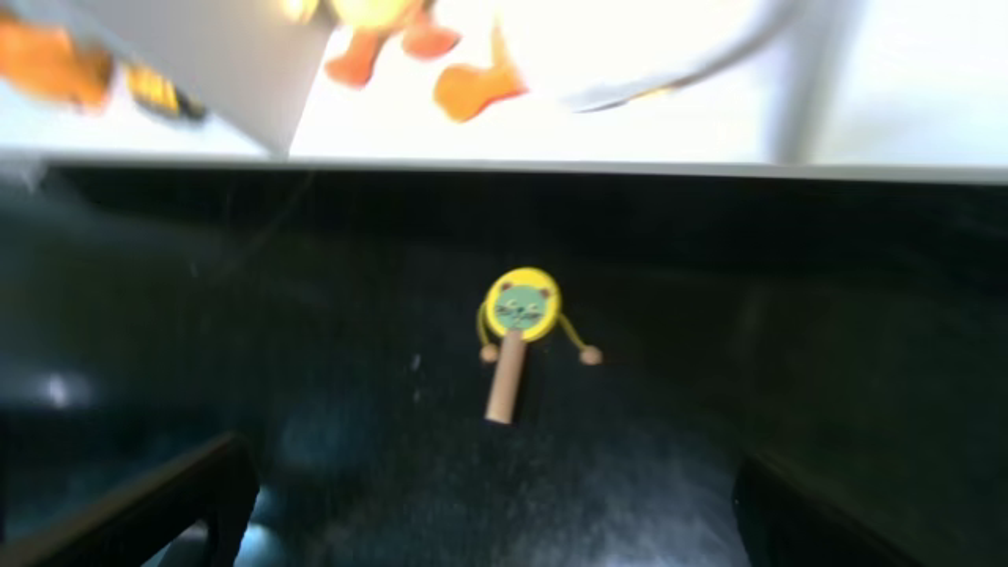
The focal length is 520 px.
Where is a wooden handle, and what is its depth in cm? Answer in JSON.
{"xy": [504, 389], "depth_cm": 33.7}
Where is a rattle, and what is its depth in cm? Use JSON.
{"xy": [517, 339], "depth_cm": 34.4}
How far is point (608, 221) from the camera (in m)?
0.35
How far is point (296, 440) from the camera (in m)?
0.40
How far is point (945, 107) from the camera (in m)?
0.23
